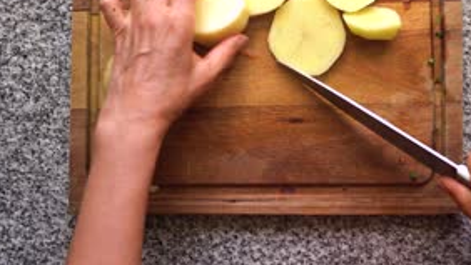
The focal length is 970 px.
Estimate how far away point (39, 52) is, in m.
0.958
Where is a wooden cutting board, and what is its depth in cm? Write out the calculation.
Pixel: (278, 110)
Endpoints: (70, 100), (458, 94)
Apparent span = √((458 − 70)² + (100 − 94)²) = 388 px
True span ≈ 36.2 cm
Distance from the camera = focal length × true span ÷ apparent span = 970 × 36.2 ÷ 388 = 90.5 cm
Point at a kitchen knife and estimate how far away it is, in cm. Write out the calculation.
Pixel: (386, 130)
Endpoints: (283, 64), (470, 182)
Apparent span = √((470 − 283)² + (182 − 64)²) = 221 px
True span ≈ 19.8 cm
Distance from the camera = focal length × true span ÷ apparent span = 970 × 19.8 ÷ 221 = 86.9 cm
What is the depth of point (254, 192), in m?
0.902
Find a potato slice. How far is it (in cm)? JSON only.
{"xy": [308, 34], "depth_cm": 89.8}
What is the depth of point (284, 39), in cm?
89.8
